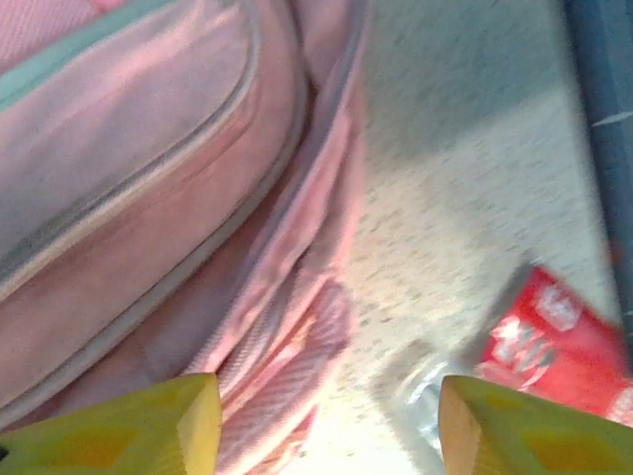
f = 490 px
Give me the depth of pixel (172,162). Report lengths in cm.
16.0

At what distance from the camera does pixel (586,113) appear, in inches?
4.7

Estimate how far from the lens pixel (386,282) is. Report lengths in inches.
10.1

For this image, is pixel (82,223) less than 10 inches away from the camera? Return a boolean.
True

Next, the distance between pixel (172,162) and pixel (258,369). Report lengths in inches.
3.1

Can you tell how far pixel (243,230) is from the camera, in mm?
192

